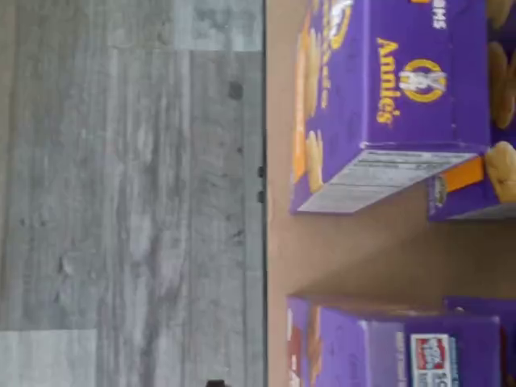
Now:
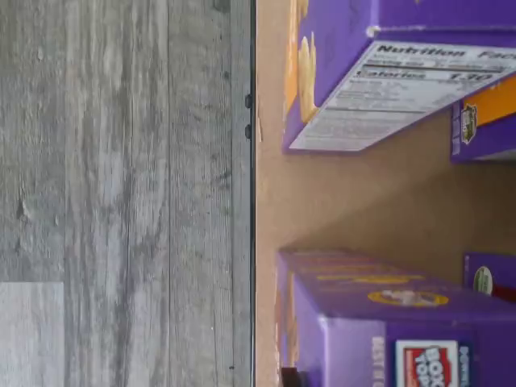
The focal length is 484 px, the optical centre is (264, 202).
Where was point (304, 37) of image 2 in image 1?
[311, 131]
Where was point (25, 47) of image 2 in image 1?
[70, 127]
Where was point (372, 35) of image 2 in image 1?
[363, 146]
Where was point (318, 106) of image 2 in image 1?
[324, 182]
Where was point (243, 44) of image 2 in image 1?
[253, 124]
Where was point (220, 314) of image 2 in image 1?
[234, 357]
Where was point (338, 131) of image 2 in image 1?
[337, 199]
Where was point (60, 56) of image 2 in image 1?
[101, 135]
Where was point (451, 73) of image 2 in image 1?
[416, 165]
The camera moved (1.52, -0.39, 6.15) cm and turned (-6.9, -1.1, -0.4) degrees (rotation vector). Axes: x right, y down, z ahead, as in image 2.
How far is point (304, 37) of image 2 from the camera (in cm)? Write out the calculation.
Same point in image 1: (311, 131)
Lens distortion: small
Without the rotation = (311, 131) rotated by (6.9, 1.1, 0.4) degrees = (322, 70)
Disparity in y = 70 - 37 = 33 px
Pixels from centre = 70 - 202 = -132 px
Depth = (focal length · move down - pixels from centre · move ahead) / disparity = (484 · (-0.39) - (-132) · 6.15) / 33 = (-188.76 - (-811.8)) / 33 = 623.04 / 33 = 18.9 cm
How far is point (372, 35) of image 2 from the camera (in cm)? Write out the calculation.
Same point in image 1: (363, 146)
Lens distortion: small
Without the rotation = (363, 146) rotated by (6.9, 1.1, 0.4) degrees = (376, 86)
Disparity in y = 86 - 35 = 51 px
Pixels from centre = 86 - 202 = -116 px
Depth = (focal length · move down - pixels from centre · move ahead) / disparity = (484 · (-0.39) - (-116) · 6.15) / 51 = (-188.76 - (-713.4)) / 51 = 524.64 / 51 = 10.3 cm
